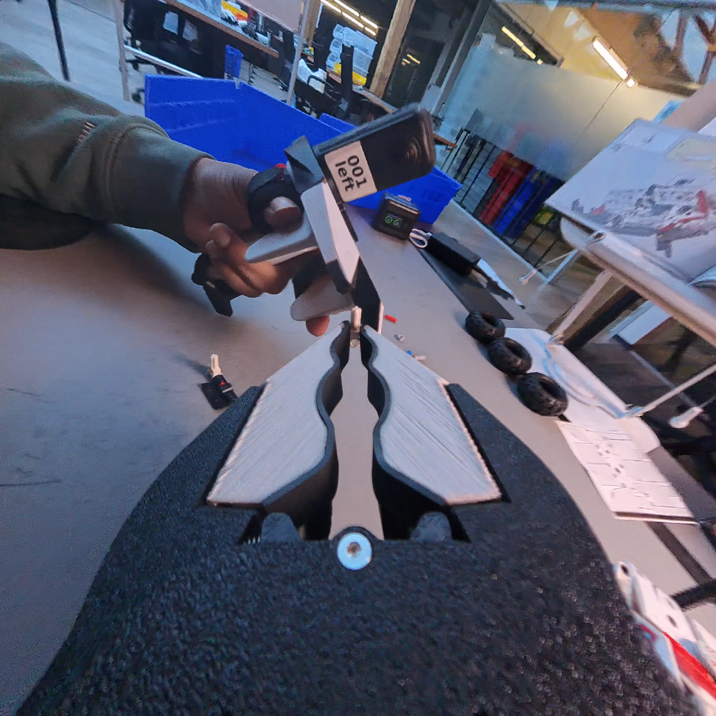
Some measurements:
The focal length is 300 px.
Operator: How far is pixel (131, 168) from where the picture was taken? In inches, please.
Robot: roughly 8.9in
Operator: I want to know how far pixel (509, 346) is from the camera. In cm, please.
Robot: roughly 39.6cm
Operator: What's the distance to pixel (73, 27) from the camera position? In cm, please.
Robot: roughly 313.8cm
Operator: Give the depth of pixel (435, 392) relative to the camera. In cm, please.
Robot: roughly 9.4cm
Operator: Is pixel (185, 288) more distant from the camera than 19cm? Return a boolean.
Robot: true
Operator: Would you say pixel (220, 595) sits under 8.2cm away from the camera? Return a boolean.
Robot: true
